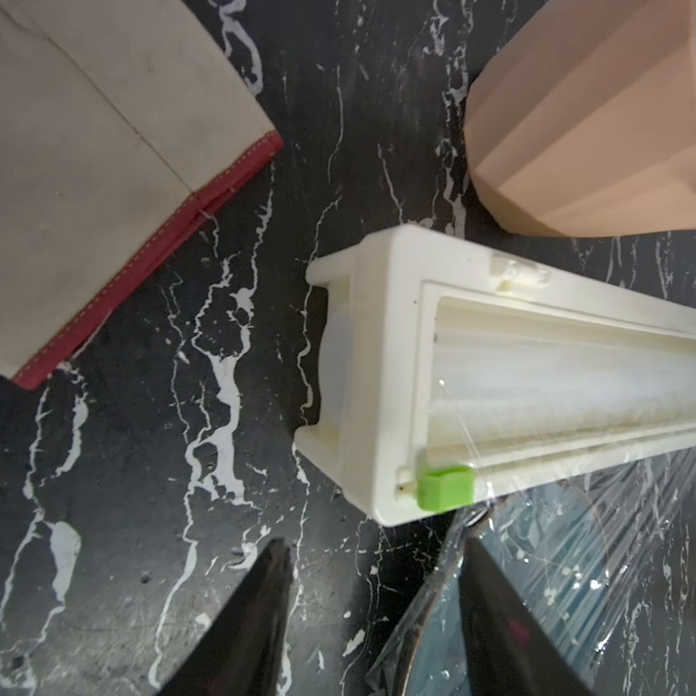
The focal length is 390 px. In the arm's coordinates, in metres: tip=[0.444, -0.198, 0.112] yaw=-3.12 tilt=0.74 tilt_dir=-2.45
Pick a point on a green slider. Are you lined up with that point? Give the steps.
Green slider: pixel (445, 488)
Going straight down, the gripper lands at: (250, 454)
Gap right in the image ≈ 0.037 m
Gap up in the image ≈ 0.004 m
Image right, in the arm's axes = (cos(yaw), sin(yaw)) = (cos(-3.12), sin(-3.12)) = (-1.000, -0.022)
Image up, in the arm's axes = (-sin(yaw), cos(yaw)) = (0.022, -1.000)
Move = gap right × image right + gap up × image up = 0.037 × (-1.000, -0.022) + 0.004 × (0.022, -1.000) = (-0.037, -0.005) m
Goal = tip + move = (0.444, -0.198) + (-0.037, -0.005) = (0.407, -0.203) m
Length of the move = √((-0.037)² + (-0.005)²) = 0.037 m
Lined up (within 0.02 m)? 0.037 ≥ 0.02, so no
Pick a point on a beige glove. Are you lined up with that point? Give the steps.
Beige glove: pixel (13, 169)
Going straight down, the gripper lands at: (250, 454)
Gap right in the image ≈ -0.075 m
Gap up in the image ≈ 0.100 m
Image right, in the arm's axes = (cos(yaw), sin(yaw)) = (cos(-3.12), sin(-3.12)) = (-1.000, -0.022)
Image up, in the arm's axes = (-sin(yaw), cos(yaw)) = (0.022, -1.000)
Move = gap right × image right + gap up × image up = -0.075 × (-1.000, -0.022) + 0.100 × (0.022, -1.000) = (0.077, -0.098) m
Goal = tip + move = (0.444, -0.198) + (0.077, -0.098) = (0.521, -0.296) m
Length of the move = √(0.077² + (-0.098)²) = 0.125 m
Lined up (within 0.02 m)? 0.125 ≥ 0.02, so no
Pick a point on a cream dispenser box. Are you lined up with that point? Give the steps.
Cream dispenser box: pixel (507, 373)
Going straight down, the gripper lands at: (250, 454)
Gap right in the image ≈ 0.088 m
Gap up in the image ≈ 0.035 m
Image right, in the arm's axes = (cos(yaw), sin(yaw)) = (cos(-3.12), sin(-3.12)) = (-1.000, -0.022)
Image up, in the arm's axes = (-sin(yaw), cos(yaw)) = (0.022, -1.000)
Move = gap right × image right + gap up × image up = 0.088 × (-1.000, -0.022) + 0.035 × (0.022, -1.000) = (-0.087, -0.037) m
Goal = tip + move = (0.444, -0.198) + (-0.087, -0.037) = (0.357, -0.235) m
Length of the move = √((-0.087)² + (-0.037)²) = 0.095 m
Lined up (within 0.02 m)? 0.095 ≥ 0.02, so no
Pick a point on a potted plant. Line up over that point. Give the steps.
Potted plant: pixel (598, 120)
Going straight down, the gripper lands at: (250, 454)
Gap right in the image ≈ 0.117 m
Gap up in the image ≈ 0.135 m
Image right, in the arm's axes = (cos(yaw), sin(yaw)) = (cos(-3.12), sin(-3.12)) = (-1.000, -0.022)
Image up, in the arm's axes = (-sin(yaw), cos(yaw)) = (0.022, -1.000)
Move = gap right × image right + gap up × image up = 0.117 × (-1.000, -0.022) + 0.135 × (0.022, -1.000) = (-0.114, -0.138) m
Goal = tip + move = (0.444, -0.198) + (-0.114, -0.138) = (0.330, -0.336) m
Length of the move = √((-0.114)² + (-0.138)²) = 0.179 m
Already lined up (within 0.02 m)? 0.179 ≥ 0.02, so no
